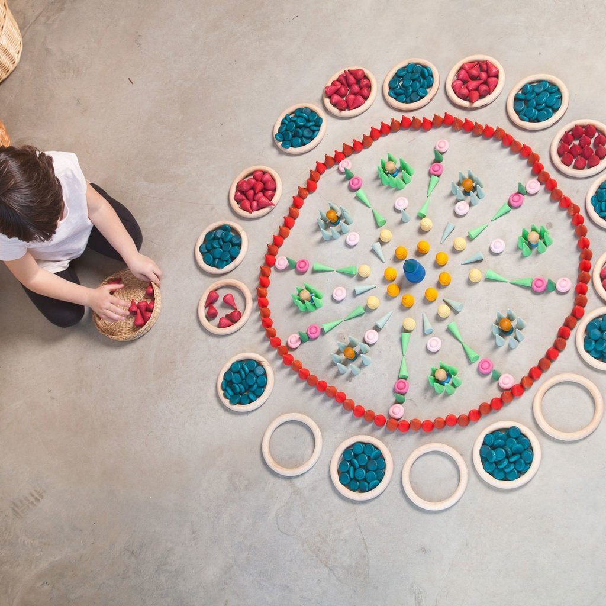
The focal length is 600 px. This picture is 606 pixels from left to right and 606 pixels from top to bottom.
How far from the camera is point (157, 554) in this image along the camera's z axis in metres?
1.46

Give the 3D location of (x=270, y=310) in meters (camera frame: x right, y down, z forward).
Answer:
(-0.09, 0.02, 1.59)

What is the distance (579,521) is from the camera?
129 cm

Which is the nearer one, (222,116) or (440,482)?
(440,482)

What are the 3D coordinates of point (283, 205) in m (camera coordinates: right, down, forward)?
(-0.05, -0.27, 1.68)

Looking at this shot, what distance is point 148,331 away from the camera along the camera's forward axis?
64.5 inches

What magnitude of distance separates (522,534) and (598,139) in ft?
3.17

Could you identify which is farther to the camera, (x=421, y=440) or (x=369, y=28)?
(x=369, y=28)

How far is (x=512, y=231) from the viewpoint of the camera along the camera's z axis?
4.95 ft

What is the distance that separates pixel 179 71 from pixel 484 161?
100cm

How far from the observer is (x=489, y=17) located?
1.69 metres

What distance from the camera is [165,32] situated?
1.96 metres

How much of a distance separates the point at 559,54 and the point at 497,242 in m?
0.57

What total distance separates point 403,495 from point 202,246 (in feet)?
2.76

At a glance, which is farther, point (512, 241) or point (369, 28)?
point (369, 28)

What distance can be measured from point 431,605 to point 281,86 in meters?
1.44

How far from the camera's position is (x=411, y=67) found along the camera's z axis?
5.51 ft

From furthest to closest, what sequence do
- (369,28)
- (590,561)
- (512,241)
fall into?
(369,28) → (512,241) → (590,561)

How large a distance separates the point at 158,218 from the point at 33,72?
2.50ft

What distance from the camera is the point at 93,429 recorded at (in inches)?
62.7

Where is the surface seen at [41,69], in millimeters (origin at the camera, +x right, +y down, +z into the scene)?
(-876, -781, 2018)

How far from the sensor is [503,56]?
1650 mm

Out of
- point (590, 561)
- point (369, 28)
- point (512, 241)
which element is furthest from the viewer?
point (369, 28)
